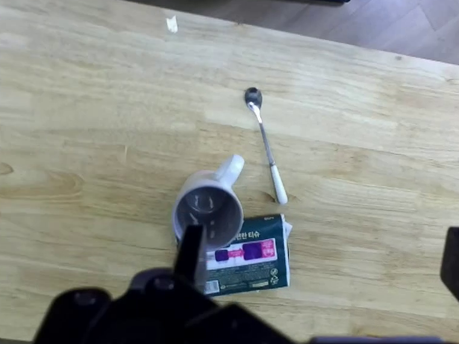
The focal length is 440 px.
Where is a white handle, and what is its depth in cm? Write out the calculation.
Location: (275, 172)
Endpoints: (273, 164), (283, 203)
Apparent size = sqrt((283 - 273)^2 + (203 - 164)^2) = 40 px
Actual size: about 6.0 cm
Depth = focal length * actual size / apparent size = 440 * 6.0 / 40 = 66.0 cm
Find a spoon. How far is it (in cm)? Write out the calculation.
Location: (254, 99)
Endpoints: (250, 87), (279, 203)
Apparent size = sqrt((279 - 250)^2 + (203 - 87)^2) = 120 px
Actual size: about 17.2 cm
Depth = focal length * actual size / apparent size = 440 * 17.2 / 120 = 63.1 cm
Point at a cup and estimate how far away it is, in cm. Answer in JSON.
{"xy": [208, 205], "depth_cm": 64.1}
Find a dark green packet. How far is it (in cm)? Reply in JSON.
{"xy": [249, 265], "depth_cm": 64.7}
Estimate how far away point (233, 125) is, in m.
0.63
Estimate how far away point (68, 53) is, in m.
0.58
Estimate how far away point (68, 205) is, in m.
0.63
